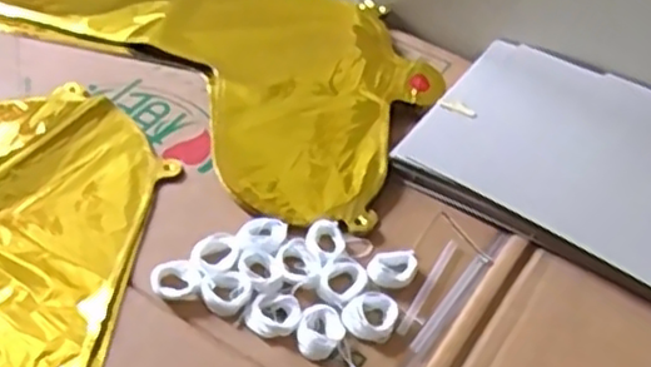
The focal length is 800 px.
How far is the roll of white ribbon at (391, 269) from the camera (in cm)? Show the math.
Endpoints: (365, 268), (417, 268)
Actual size ~ 3.0 cm
Size in pixels = 417 - 365 = 52 px
Depth = focal length * actual size / size in pixels = 800 * 3.0 / 52 = 46.2 cm
